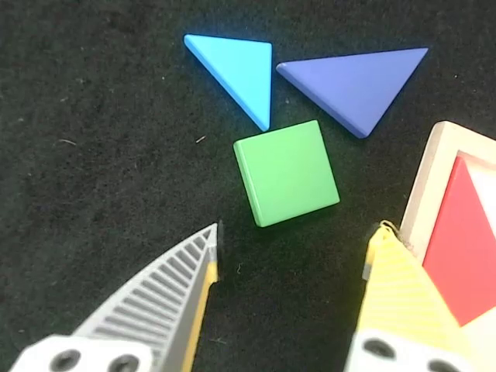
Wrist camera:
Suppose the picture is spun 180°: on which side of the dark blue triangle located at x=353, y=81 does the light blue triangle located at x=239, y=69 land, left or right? right
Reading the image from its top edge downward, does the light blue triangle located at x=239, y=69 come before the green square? yes
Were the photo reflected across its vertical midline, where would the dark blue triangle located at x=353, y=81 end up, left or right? left
